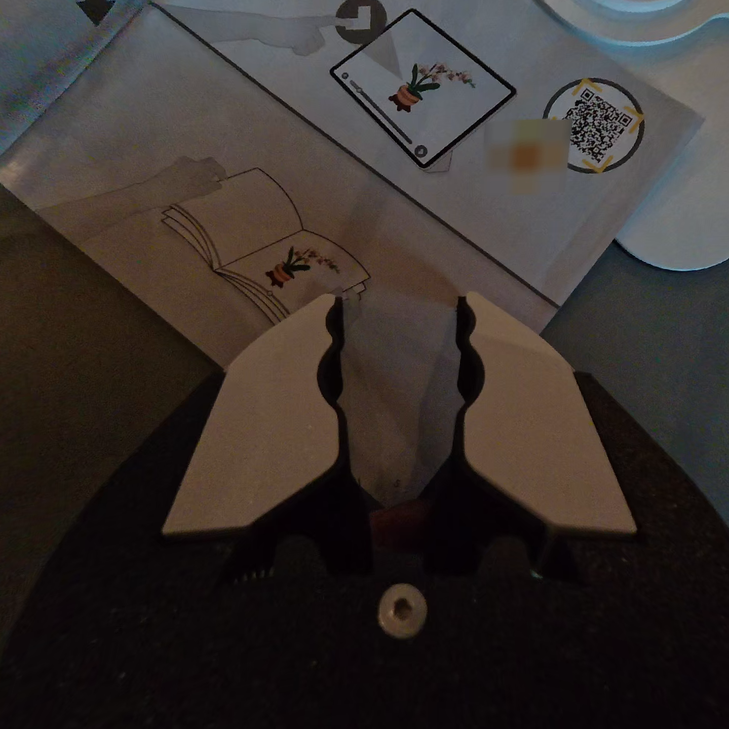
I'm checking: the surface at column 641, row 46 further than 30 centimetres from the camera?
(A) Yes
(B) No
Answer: (B)
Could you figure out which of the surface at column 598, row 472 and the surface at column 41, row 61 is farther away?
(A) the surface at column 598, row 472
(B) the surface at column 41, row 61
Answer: (B)
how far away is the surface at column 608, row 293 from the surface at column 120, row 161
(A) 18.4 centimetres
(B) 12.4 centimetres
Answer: (A)
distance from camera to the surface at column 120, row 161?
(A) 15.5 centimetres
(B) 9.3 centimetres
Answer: (A)
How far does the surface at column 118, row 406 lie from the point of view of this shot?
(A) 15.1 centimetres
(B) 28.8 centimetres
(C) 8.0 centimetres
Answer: (A)
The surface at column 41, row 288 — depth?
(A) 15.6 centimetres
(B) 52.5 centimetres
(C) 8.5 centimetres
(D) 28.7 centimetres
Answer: (A)
